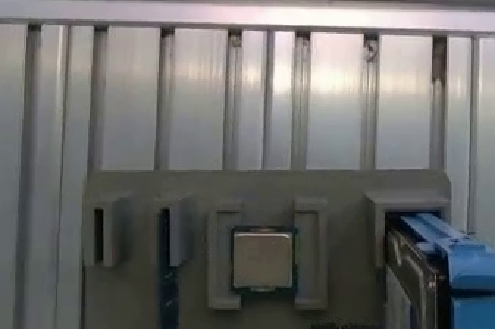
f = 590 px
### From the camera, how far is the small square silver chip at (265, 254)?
31.6 cm

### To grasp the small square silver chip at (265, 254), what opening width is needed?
3.3 cm

